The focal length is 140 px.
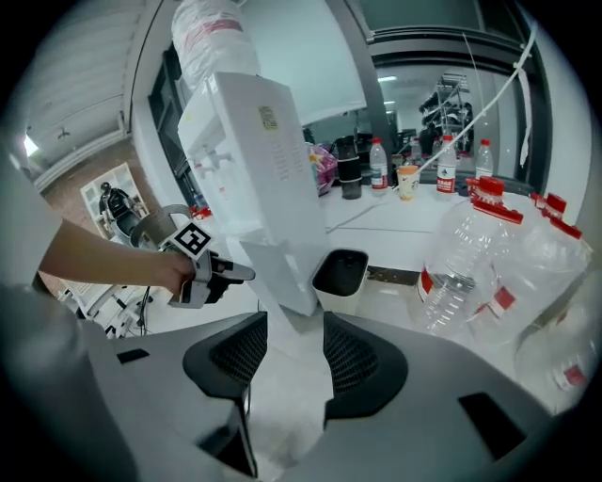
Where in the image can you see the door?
[281,267]

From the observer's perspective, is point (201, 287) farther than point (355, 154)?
No

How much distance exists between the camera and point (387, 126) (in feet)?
1.556

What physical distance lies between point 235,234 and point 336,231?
0.416m

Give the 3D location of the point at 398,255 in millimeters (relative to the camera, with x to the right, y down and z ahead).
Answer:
(415, 62, 539)

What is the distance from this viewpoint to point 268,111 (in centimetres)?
29.6

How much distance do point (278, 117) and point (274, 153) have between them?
0.123 metres

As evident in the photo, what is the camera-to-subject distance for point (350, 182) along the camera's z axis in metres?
0.550

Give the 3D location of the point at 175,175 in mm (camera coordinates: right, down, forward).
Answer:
(-1936, -1009, 1654)

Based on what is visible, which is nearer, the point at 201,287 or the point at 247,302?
the point at 201,287

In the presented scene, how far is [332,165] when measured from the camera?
574mm

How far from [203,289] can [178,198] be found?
7.934 ft

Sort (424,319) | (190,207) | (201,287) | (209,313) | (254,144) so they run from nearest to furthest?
(201,287)
(254,144)
(424,319)
(209,313)
(190,207)

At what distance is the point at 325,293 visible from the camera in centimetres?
47.3

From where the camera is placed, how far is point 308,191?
1.607 ft

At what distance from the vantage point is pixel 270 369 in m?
0.440

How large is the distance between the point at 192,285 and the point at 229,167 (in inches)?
12.22

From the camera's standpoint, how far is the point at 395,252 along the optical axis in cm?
53.9
